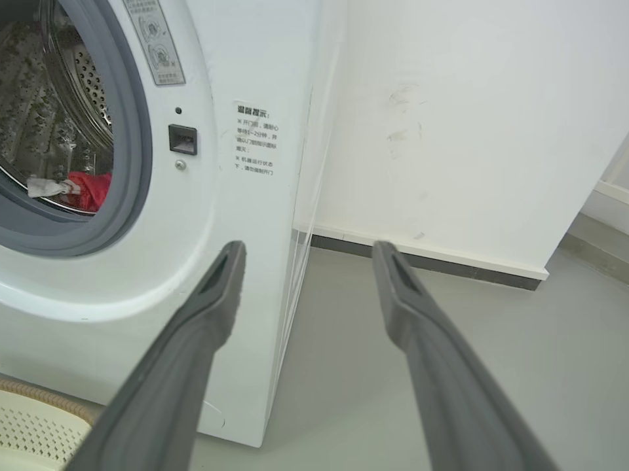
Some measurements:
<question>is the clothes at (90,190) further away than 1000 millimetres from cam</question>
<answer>No.</answer>
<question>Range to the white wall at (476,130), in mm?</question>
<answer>767</answer>
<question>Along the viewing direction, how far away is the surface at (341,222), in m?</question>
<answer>0.949</answer>
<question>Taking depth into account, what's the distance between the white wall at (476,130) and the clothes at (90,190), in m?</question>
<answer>0.792</answer>
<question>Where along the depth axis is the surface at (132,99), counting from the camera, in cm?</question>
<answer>24.1</answer>
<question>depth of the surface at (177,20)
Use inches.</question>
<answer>8.2</answer>
